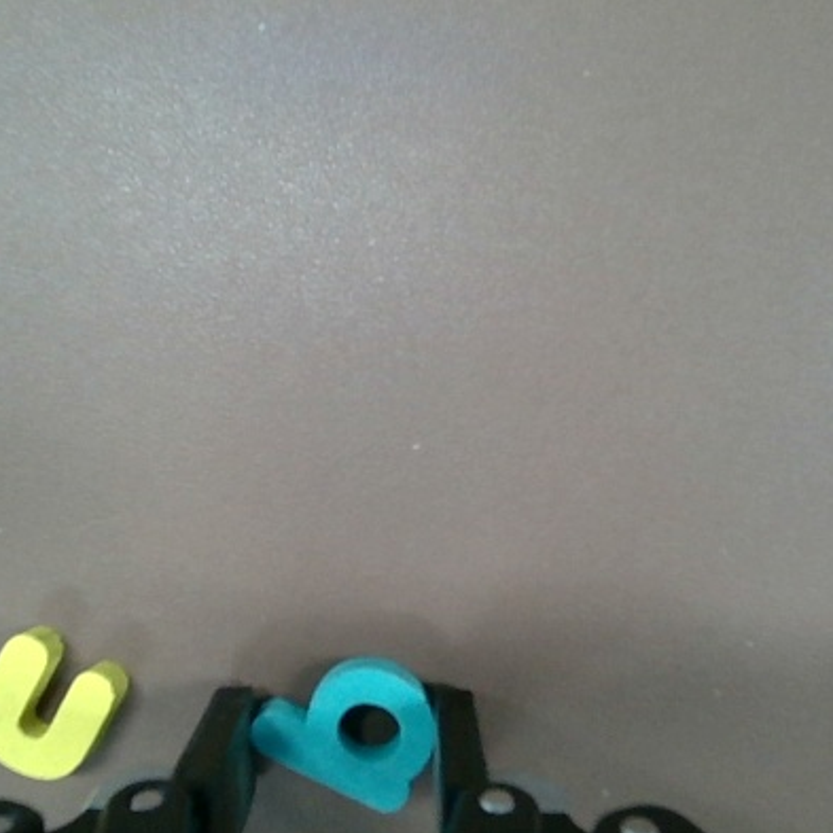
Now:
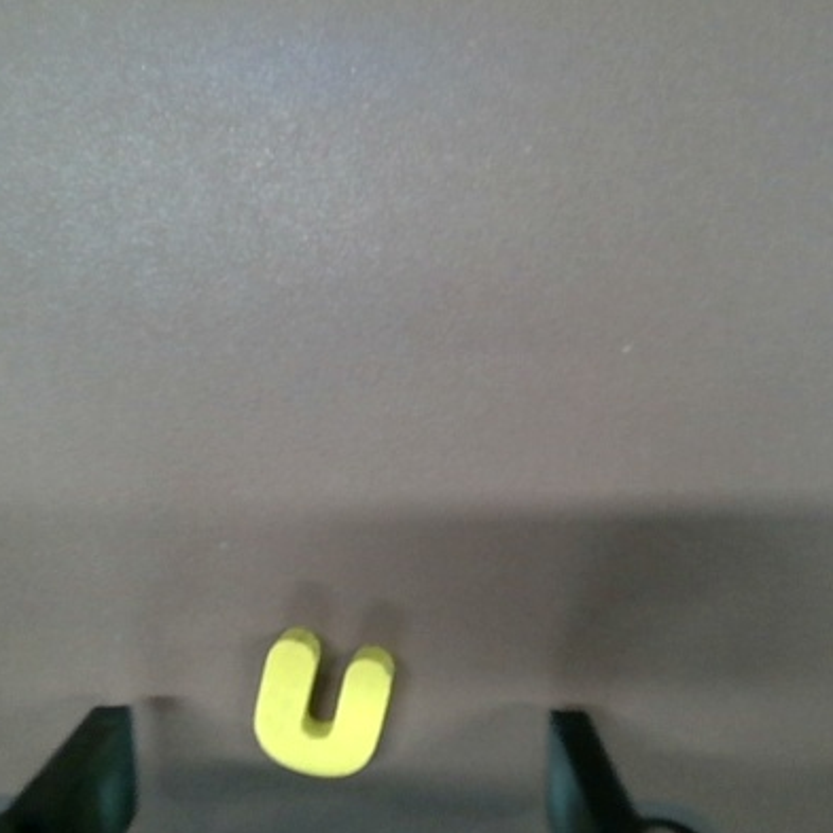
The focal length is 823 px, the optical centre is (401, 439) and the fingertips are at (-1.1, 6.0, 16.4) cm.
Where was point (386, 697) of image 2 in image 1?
[107, 713]
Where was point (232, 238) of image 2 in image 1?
[83, 249]
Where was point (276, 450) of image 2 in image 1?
[72, 454]
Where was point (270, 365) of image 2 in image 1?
[88, 372]
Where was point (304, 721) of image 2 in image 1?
[22, 719]
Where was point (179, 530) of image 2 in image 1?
out of view
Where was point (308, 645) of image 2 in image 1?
[47, 646]
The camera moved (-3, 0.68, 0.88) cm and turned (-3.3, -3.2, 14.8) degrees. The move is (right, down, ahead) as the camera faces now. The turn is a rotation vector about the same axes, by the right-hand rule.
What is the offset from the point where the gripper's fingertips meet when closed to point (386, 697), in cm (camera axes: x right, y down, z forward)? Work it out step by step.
Same point in image 1: (107, 713)
Lens distortion: small
Corrected for the turn = (107, 713) rotated by (3.3, 3.2, -14.8) degrees = (233, 715)
Parallax in x = 233 - 386 = -153 px
Pixels from centre = 233 - 401 = -168 px
Depth = (focal length * move right - pixels from centre * move ahead) / parallax = (823 * (-3) - (-168) * 0.88) / (-153) = (-2469 - (-147.84)) / (-153) = -2321.16 / (-153) = 15.2 cm
Right of the camera = (x - centre x) * depth / focal length = (386 - 401) * 15.2 / 823 = -0.3 cm
Down from the camera = (y - centre y) * depth / focal length = (697 - 439) * 15.2 / 823 = 4.8 cm
From the fingertips = (right, down, depth) - fingertips = (-0.3, 4.8, 15.2) - (-1.1, 6.0, 16.4) = (0.8, -1.2, -1.2) cm
Would the fingertips close on that exact spot? maybe
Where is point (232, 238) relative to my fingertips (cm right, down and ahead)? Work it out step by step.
Same point in image 1: (83, 249)
Lens distortion: small
Corrected for the turn = (83, 249) rotated by (3.3, 3.2, -14.8) degrees = (88, 285)
Parallax in x = 88 - 232 = -144 px
Pixels from centre = 88 - 401 = -313 px
Depth = (focal length * move right - pixels from centre * move ahead) / parallax = (823 * (-3) - (-313) * 0.88) / (-144) = (-2469 - (-275.44)) / (-144) = -2193.56 / (-144) = 15.2 cm
Right of the camera = (x - centre x) * depth / focal length = (232 - 401) * 15.2 / 823 = -3.1 cm
Down from the camera = (y - centre y) * depth / focal length = (238 - 439) * 15.2 / 823 = -3.7 cm
From the fingertips = (right, down, depth) - fingertips = (-3.1, -3.7, 15.2) - (-1.1, 6.0, 16.4) = (-2.0, -9.7, -1.2) cm
Would the fingertips close on that exact spot? no
